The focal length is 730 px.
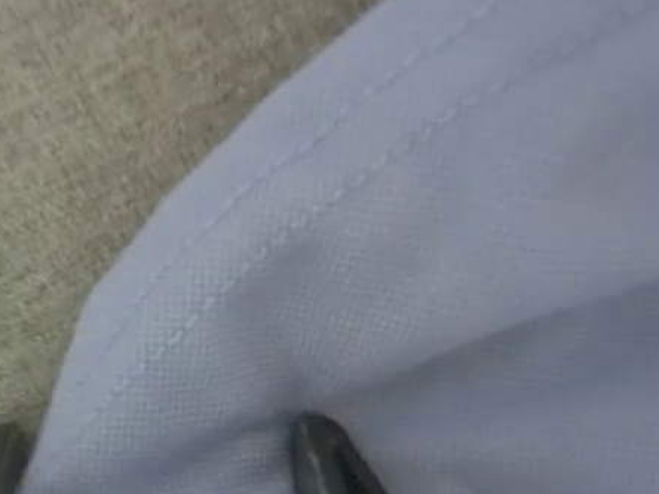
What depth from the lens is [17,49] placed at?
0.105 m

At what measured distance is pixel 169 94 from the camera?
107 mm

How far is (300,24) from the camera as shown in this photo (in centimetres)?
11.1

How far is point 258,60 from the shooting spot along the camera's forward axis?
110 mm

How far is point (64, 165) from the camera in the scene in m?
0.104

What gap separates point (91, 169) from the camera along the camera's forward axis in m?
0.104

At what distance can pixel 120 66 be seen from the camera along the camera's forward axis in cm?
10.7

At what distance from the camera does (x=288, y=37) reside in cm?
11.1
